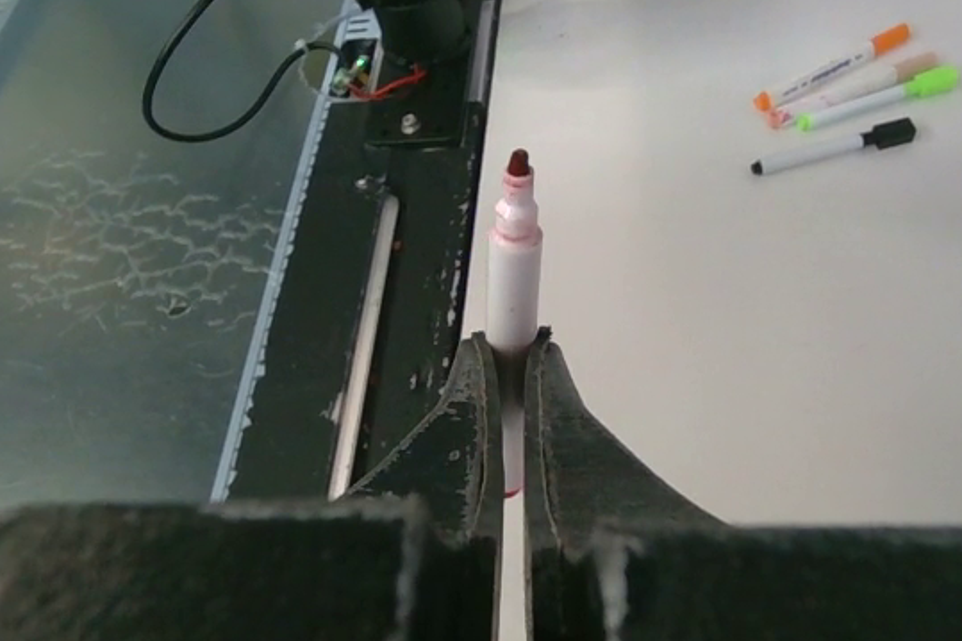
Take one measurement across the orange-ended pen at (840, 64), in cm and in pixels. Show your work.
Physical span ≈ 12.1 cm
Endpoints: (757, 106), (909, 30)
Span in pixels = √((909 − 757)² + (106 − 30)²) = 170 px
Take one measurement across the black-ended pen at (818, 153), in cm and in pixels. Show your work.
Physical span ≈ 10.4 cm
Endpoints: (752, 172), (914, 128)
Span in pixels = √((914 − 752)² + (172 − 128)²) = 168 px
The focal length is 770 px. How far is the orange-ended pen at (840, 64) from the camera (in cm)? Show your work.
Depth = focal length × physical span ÷ span in pixels = 770 × 12.1 ÷ 170 = 54.8 cm
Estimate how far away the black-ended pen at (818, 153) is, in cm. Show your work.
Depth = focal length × physical span ÷ span in pixels = 770 × 10.4 ÷ 168 = 47.7 cm
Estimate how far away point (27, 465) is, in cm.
46.0
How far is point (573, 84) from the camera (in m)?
0.560
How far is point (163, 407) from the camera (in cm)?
46.6
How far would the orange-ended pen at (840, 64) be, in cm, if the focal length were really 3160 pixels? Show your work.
Depth = focal length × physical span ÷ span in pixels = 3160 × 12.1 ÷ 170 = 224.9 cm
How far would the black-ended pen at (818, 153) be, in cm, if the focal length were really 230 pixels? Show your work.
Depth = focal length × physical span ÷ span in pixels = 230 × 10.4 ÷ 168 = 14.2 cm
